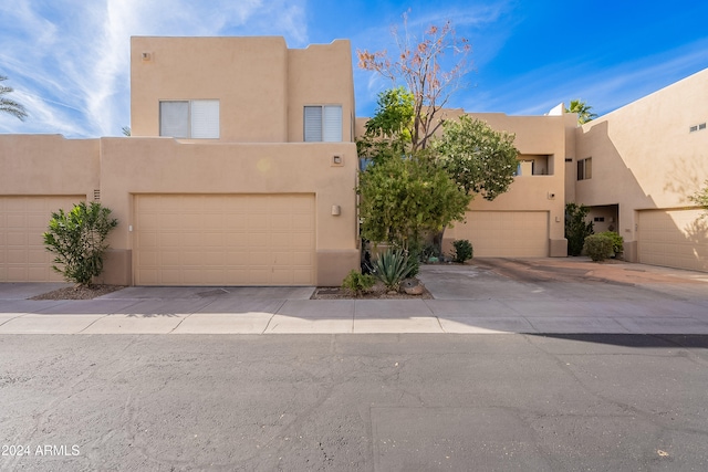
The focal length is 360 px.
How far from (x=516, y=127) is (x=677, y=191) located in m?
7.65

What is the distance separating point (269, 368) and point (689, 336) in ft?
23.0

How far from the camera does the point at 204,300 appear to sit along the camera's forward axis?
347 inches

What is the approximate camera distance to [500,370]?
15.6 feet

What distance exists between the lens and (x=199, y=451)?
10.2 feet

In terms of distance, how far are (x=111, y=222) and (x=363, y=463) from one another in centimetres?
1019

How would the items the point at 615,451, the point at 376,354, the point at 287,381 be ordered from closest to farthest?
1. the point at 615,451
2. the point at 287,381
3. the point at 376,354

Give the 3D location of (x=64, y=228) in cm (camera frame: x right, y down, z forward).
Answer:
(-730, -20, 915)

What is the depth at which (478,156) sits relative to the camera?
15.9 m

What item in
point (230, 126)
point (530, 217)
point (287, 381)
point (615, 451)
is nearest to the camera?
point (615, 451)

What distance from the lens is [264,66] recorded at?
498 inches

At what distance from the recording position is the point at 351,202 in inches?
412

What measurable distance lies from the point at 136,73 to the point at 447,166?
12615mm

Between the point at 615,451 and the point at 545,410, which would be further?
the point at 545,410

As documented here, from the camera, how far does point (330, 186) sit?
1039 centimetres

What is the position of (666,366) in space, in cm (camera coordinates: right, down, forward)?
(422, 176, 489)

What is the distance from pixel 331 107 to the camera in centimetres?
1316

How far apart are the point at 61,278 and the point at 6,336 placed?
5619 millimetres

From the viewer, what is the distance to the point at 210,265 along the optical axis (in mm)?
10609

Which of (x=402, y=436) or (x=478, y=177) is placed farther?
(x=478, y=177)

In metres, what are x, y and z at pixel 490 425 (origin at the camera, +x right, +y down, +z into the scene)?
(1.32, 1.83, 3.50)

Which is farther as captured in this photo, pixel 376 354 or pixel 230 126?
pixel 230 126

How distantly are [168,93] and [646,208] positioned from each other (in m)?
20.5
